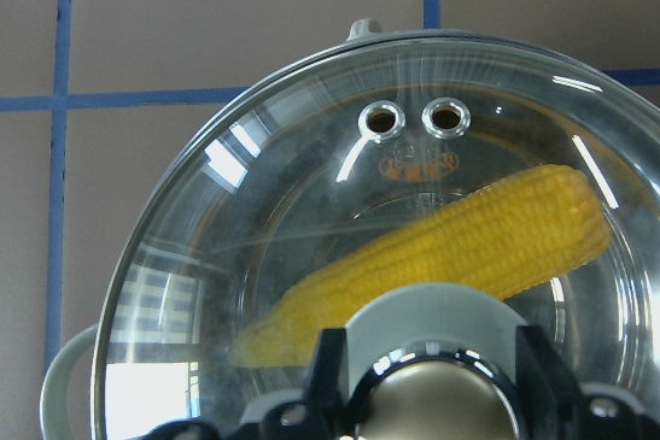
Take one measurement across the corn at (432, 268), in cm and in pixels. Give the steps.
Real span ≈ 17.2 cm
Endpoints: (232, 354), (596, 199)
Apparent span = √((596 − 232)² + (354 − 199)²) = 396 px
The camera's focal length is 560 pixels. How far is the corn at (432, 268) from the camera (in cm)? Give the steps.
Distance = focal length × real span ÷ apparent span = 560 × 17.2 ÷ 396 = 24.3 cm
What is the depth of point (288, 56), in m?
0.352
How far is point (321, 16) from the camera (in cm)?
35.2
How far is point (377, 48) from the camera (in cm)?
22.2
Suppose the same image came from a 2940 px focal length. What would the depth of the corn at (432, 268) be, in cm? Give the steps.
Distance = focal length × real span ÷ apparent span = 2940 × 17.2 ÷ 396 = 127.7 cm
